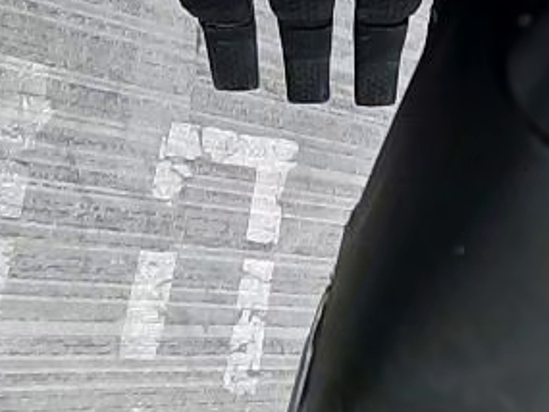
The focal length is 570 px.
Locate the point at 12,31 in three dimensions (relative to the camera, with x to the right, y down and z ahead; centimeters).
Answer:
(-25.2, -17.1, 57.6)

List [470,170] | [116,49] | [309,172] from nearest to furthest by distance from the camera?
1. [470,170]
2. [116,49]
3. [309,172]

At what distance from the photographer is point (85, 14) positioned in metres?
0.605

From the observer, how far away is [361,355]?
0.065 meters

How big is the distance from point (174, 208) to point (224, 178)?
0.067 metres

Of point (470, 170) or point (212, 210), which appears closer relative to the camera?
point (470, 170)

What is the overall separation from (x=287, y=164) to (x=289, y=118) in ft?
0.191

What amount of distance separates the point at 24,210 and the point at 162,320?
0.181 meters

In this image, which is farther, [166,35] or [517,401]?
[166,35]

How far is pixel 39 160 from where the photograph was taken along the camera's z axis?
0.589m

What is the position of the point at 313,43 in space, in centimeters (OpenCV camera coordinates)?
(1.0, -4.2, 14.5)

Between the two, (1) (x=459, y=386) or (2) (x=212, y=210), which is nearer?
(1) (x=459, y=386)

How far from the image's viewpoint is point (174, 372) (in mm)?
658

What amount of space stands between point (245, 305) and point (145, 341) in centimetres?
11.5

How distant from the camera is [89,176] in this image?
611 millimetres

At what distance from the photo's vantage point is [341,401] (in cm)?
7.0

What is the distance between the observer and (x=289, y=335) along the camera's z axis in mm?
716

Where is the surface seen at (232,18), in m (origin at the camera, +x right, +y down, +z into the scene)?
(-0.010, -0.044, 0.133)

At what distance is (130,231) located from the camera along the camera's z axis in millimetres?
633

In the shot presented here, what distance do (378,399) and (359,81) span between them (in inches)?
4.84

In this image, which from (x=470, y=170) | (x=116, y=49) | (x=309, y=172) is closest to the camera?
(x=470, y=170)

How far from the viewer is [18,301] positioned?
0.586 metres

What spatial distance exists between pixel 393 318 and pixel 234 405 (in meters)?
0.663
